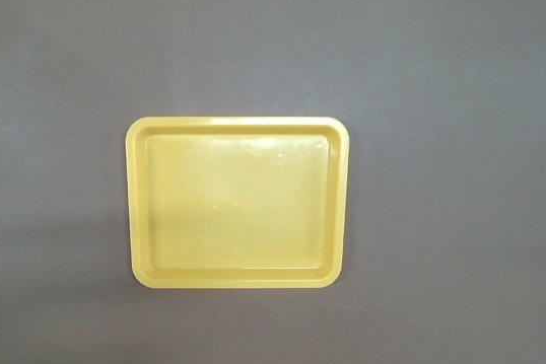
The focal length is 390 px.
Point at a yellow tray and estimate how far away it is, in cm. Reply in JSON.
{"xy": [237, 197], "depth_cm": 63.0}
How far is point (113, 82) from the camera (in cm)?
59.1
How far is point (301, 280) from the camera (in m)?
0.633
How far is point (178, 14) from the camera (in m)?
0.569
